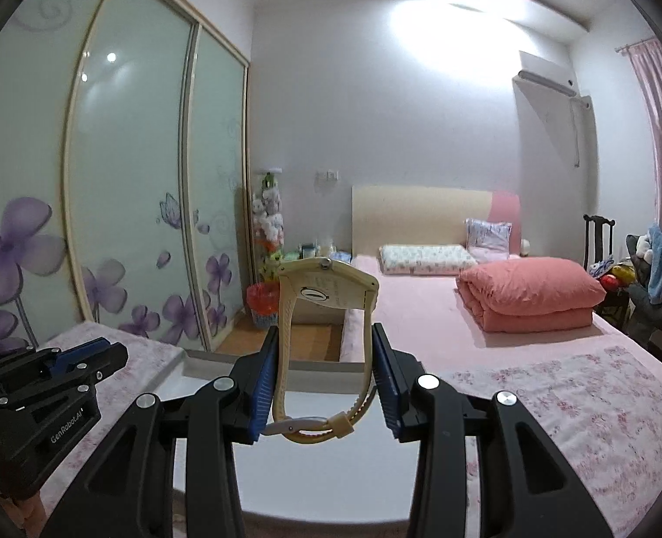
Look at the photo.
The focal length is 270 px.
Operator: the spot at pixel (x=465, y=138) vs the cream wristwatch located at (x=327, y=286), which is further away
Options: the spot at pixel (x=465, y=138) | the cream wristwatch located at (x=327, y=286)
Robot: the spot at pixel (x=465, y=138)
Operator: what's the gap in depth from the spot at pixel (x=252, y=476) to the spot at pixel (x=415, y=338)
Options: 1.6 feet | 2.6 feet
Robot: 2.6 feet
Operator: Is the spot at pixel (x=426, y=77) less than 3 feet out from the lens?
Options: No | Yes
Robot: No
